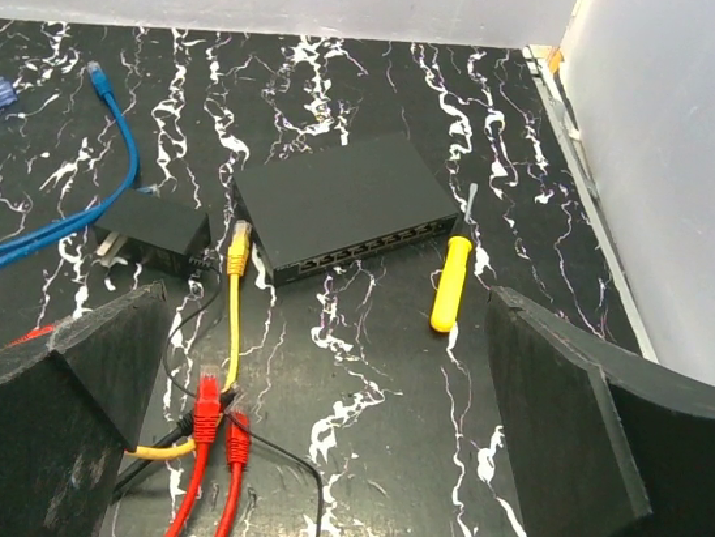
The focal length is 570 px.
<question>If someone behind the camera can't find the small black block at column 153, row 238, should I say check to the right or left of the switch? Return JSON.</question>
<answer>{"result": "left"}</answer>
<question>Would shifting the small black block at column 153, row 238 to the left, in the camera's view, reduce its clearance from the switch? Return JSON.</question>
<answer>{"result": "no"}</answer>
